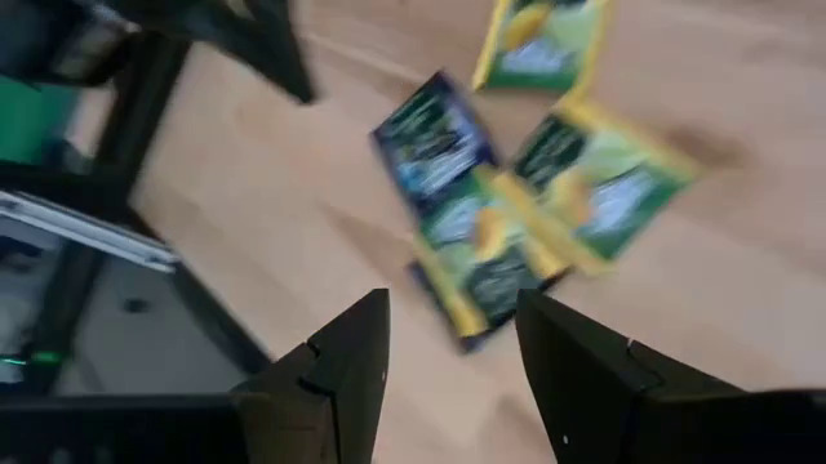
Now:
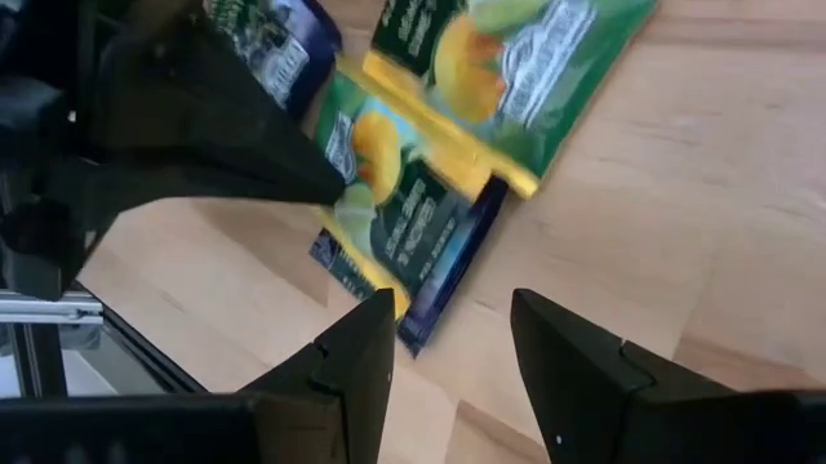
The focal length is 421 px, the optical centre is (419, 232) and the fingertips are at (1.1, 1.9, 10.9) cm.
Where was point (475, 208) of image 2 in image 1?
[547, 281]
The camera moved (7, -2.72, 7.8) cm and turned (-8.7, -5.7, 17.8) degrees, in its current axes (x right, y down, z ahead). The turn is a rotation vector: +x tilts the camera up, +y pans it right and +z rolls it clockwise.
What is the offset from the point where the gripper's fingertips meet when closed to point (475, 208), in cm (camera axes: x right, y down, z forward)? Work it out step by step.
Match in image 1: (547, 281)
Lens distortion: small
Corrected for the turn = (547, 281) rotated by (8.7, 5.7, -17.8) degrees = (593, 169)
Disparity in x = 593 - 475 = 118 px
Pixels from centre = 593 - 419 = 174 px
Depth = (focal length · move right - pixels from centre · move ahead) / disparity = (421 · 7 - 174 · 7.8) / 118 = (2947 - 1357.2) / 118 = 1589.8 / 118 = 13.5 cm
Right of the camera = (x - centre x) · depth / focal length = (475 - 419) · 13.5 / 421 = 1.8 cm
Down from the camera = (y - centre y) · depth / focal length = (208 - 232) · 13.5 / 421 = -0.8 cm
Offset = (right, down, depth) - fingertips = (1.8, -0.8, 13.5) - (1.1, 1.9, 10.9) = (0.7, -2.7, 2.6) cm
Between the fingers? no
